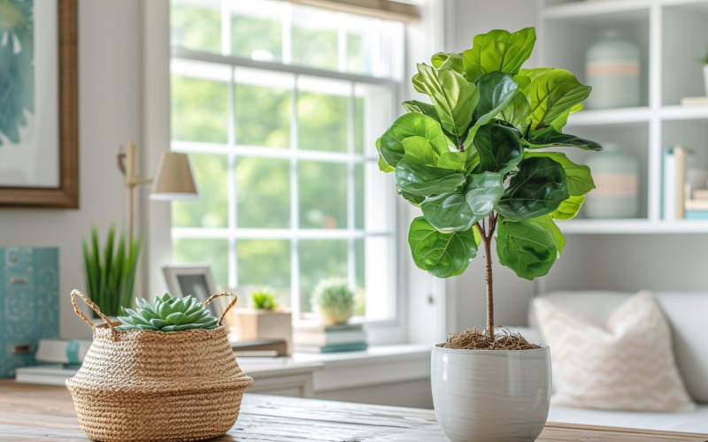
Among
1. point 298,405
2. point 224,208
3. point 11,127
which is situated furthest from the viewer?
point 224,208

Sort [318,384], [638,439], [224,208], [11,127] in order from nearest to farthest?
[638,439], [11,127], [318,384], [224,208]

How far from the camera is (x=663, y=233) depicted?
14.1 feet

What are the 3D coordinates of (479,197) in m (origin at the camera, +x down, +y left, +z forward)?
(-0.03, -0.15, 1.24)

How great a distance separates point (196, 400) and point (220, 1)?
7.50ft

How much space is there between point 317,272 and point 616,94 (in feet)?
4.69

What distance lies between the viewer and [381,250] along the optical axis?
3951 mm

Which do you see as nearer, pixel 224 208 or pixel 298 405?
pixel 298 405

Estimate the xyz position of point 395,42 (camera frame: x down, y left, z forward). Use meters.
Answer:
(-0.70, -0.16, 3.97)

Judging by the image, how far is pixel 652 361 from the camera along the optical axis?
3.56 metres

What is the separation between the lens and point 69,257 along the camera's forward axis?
9.29 feet

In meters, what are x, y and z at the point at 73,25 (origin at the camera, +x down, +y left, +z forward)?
(-0.55, 0.79, 2.84)

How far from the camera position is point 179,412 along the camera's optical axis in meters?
1.43

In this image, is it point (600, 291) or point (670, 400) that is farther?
point (600, 291)

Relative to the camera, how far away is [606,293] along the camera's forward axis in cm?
399

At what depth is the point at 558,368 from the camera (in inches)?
144

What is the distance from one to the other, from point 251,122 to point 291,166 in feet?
4.25

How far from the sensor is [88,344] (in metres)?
2.44

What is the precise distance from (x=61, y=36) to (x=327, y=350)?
1.37 m

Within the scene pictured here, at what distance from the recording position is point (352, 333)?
352cm

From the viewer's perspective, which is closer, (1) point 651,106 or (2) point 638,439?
(2) point 638,439

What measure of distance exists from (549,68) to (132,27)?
6.33ft

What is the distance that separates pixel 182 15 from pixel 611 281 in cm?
222
